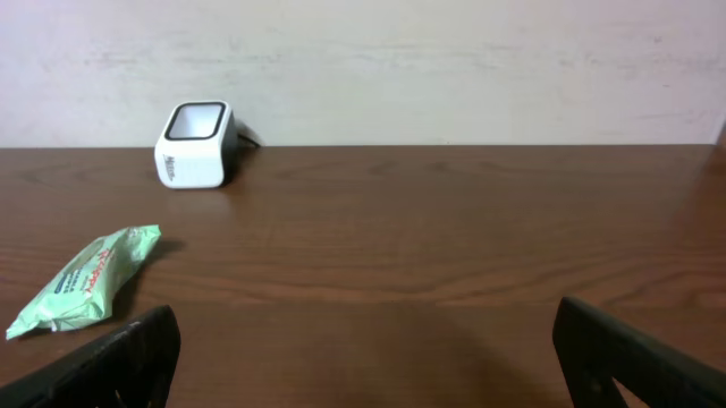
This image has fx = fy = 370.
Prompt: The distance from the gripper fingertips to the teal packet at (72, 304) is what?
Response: About 0.297 meters

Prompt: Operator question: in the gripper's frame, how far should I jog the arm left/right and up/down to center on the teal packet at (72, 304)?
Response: Left 0.226 meters, then down 0.119 meters

